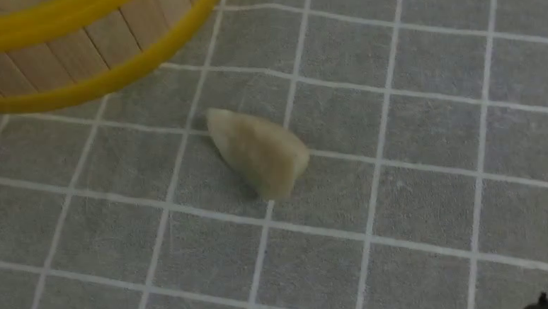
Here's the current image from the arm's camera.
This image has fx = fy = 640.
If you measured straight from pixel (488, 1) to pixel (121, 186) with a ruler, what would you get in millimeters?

It comes to 213 mm.

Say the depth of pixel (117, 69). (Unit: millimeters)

The depth is 334 mm.

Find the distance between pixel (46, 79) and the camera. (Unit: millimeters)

321 mm.

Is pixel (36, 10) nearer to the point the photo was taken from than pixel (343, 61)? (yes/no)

Yes

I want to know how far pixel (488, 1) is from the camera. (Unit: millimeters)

It's roughly 342 mm from the lens.

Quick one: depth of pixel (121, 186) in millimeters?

Around 318 mm.

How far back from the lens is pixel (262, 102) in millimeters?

About 330 mm from the camera.

